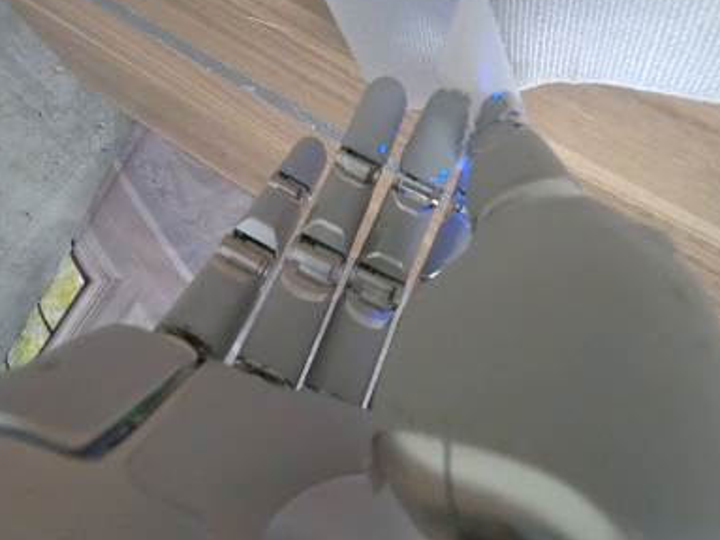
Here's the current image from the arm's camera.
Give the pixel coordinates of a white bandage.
x=681, y=36
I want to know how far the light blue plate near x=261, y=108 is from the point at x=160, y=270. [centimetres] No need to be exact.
not in this picture
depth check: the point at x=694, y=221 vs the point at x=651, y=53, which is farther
the point at x=694, y=221
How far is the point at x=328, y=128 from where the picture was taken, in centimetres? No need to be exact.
roughly 28 cm
